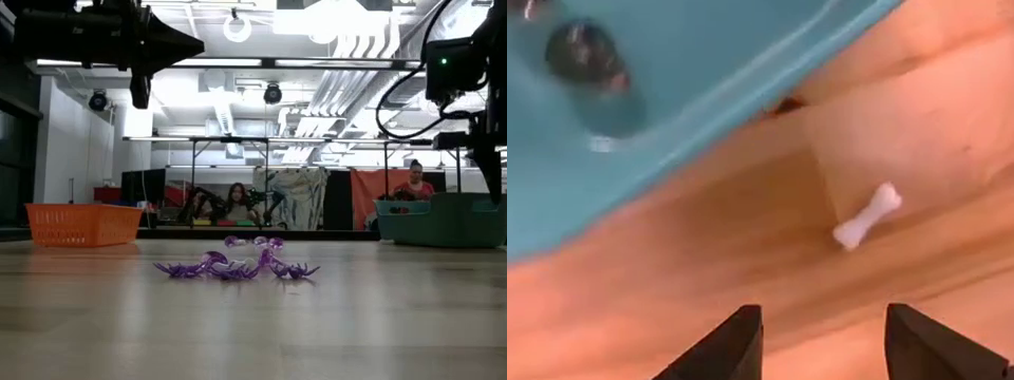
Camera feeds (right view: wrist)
To be level with the green tray at 643,78, the gripper must still advance 68 millimetres.
The lateral correction needed for the green tray at 643,78 is to the left.
Seen from the wrist camera, the green tray at 643,78 sits off the gripper axis vertically, at 50 millimetres up.
